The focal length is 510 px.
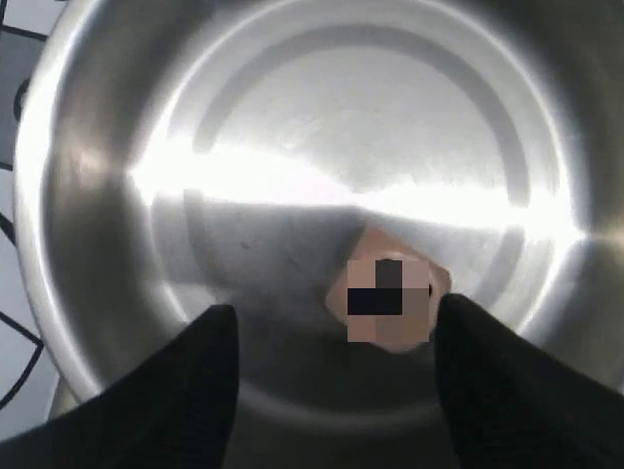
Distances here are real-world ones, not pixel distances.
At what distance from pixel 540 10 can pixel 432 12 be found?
0.034 m

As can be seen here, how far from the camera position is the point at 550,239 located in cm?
16.6

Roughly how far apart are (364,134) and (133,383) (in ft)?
0.379

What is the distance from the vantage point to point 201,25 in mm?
163

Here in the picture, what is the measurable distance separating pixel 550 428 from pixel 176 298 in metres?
0.131

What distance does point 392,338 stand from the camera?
0.142m

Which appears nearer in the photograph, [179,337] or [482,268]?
[179,337]

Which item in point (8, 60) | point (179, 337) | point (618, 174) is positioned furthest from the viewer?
point (8, 60)

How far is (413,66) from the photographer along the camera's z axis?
0.170 meters

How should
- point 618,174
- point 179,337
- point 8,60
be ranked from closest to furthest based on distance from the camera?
point 179,337, point 618,174, point 8,60

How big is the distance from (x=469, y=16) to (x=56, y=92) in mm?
127

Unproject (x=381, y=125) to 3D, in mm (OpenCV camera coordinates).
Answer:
(23, -37, 171)

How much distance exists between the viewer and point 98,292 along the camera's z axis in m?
0.148

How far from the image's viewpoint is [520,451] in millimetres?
75

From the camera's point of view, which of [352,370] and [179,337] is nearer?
[179,337]

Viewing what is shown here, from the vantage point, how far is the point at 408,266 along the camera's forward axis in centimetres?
14.1

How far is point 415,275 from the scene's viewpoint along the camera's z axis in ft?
0.463

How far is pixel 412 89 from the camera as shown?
0.557 ft

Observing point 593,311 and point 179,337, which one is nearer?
point 179,337

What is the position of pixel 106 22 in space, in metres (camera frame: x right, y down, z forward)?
(-0.055, -0.057, 0.137)

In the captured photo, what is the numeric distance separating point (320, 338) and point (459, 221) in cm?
6.1

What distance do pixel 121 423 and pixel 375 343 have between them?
85 millimetres

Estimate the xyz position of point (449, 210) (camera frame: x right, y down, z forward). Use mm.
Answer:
(46, -8, 170)
